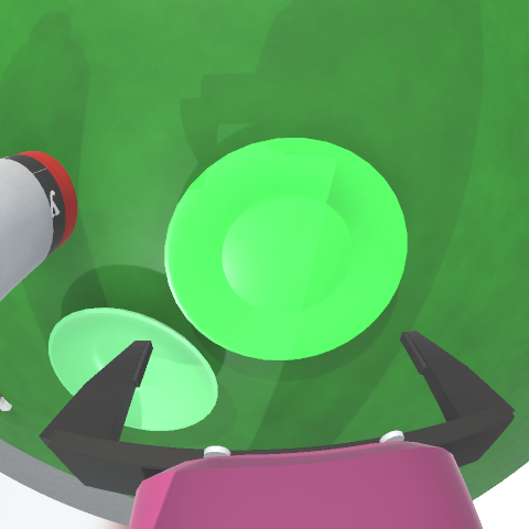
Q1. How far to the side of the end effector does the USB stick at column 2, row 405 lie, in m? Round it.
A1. About 0.31 meters to the left, I think.

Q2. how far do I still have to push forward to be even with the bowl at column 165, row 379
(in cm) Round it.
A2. Around 8 centimeters forward.

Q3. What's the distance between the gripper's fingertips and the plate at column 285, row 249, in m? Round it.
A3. About 0.08 meters from the plate at column 285, row 249.

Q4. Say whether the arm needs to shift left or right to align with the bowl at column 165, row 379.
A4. Left, no doubt.

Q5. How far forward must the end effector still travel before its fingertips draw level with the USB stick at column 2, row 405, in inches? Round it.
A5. The USB stick at column 2, row 405: 3 inches.

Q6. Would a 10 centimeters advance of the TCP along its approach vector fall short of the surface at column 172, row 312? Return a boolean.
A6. False

